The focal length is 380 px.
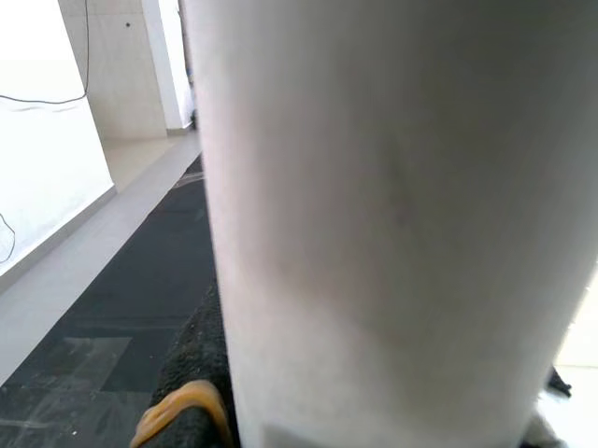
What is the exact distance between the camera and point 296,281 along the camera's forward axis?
0.179ft

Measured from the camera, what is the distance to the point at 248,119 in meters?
0.049

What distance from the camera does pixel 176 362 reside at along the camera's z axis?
0.064 m

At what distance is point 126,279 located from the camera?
0.379 meters

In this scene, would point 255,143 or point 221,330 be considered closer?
point 255,143

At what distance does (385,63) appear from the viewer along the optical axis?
0.042 meters

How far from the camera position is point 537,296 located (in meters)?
0.054

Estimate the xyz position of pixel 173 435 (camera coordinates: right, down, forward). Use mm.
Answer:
(-19, 32, 56)

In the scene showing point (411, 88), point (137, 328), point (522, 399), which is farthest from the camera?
point (137, 328)

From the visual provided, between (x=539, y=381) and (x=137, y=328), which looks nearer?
(x=539, y=381)

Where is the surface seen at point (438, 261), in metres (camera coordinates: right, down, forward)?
(0.018, 0.005, 0.050)

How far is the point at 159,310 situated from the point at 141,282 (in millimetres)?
51

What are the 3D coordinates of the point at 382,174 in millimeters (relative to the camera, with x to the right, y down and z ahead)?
(10, -6, 47)

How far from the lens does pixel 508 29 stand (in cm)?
4.0

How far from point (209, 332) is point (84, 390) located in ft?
0.859

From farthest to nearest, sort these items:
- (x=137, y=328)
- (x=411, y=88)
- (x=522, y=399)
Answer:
(x=137, y=328) → (x=522, y=399) → (x=411, y=88)

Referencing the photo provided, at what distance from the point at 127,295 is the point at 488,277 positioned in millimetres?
368

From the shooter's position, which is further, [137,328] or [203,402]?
[137,328]

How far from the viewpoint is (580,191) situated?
0.161 feet

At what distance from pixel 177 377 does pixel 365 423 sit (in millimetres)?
32

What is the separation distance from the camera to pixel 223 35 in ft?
0.153

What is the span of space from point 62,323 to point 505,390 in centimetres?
36.5

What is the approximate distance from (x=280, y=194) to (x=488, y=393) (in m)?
0.046
